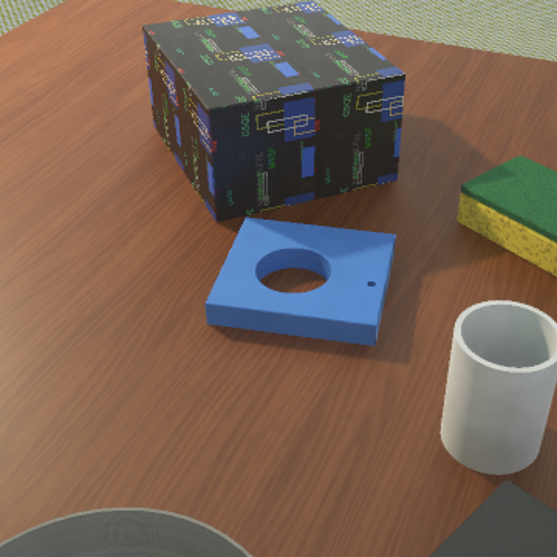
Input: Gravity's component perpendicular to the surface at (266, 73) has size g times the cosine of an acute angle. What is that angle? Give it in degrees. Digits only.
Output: 0
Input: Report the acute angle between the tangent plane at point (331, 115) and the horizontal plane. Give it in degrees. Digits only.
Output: 90
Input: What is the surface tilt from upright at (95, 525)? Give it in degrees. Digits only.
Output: 2
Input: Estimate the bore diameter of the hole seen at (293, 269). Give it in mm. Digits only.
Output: 46
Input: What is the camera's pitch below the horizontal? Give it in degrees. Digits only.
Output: 37
